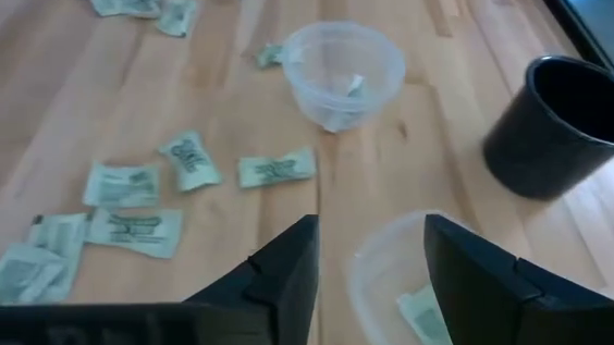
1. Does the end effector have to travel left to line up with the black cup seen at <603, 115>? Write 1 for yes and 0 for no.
0
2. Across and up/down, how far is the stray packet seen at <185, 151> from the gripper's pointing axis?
left 13.9 cm, down 2.7 cm
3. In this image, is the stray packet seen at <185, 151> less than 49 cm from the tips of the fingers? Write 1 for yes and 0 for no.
1
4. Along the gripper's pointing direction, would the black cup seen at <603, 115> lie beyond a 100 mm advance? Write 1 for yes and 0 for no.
1
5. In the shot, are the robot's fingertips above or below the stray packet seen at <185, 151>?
below
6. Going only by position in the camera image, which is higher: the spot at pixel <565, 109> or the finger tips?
the spot at pixel <565, 109>
